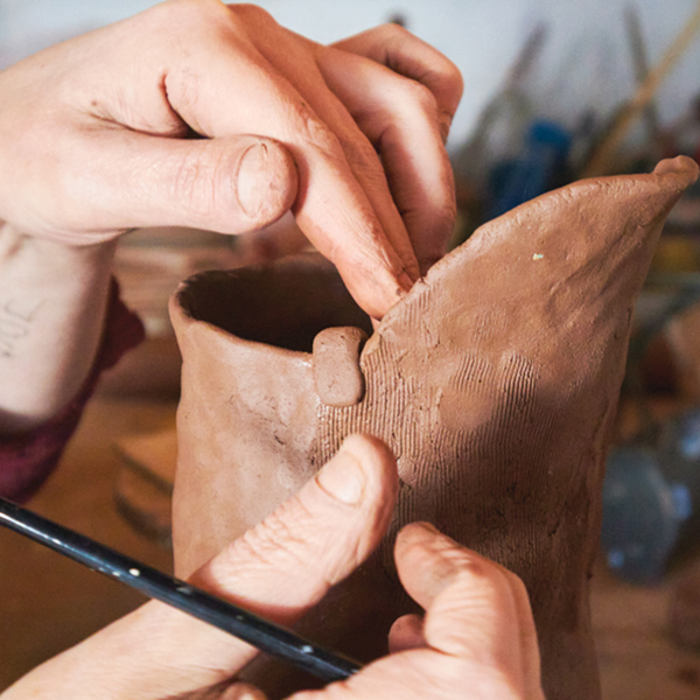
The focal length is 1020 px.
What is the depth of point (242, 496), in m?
0.301
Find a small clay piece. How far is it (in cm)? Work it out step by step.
Pixel: (338, 366)
Opposite edges: (338, 328), (338, 407)
Span in pixels = 407 − 328 = 79 px
Real span ≈ 2.1 cm
Depth = focal length × real span / span in pixels = 1020 × 2.1 / 79 = 27.1 cm
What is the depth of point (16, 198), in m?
0.334
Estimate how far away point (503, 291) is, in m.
0.263
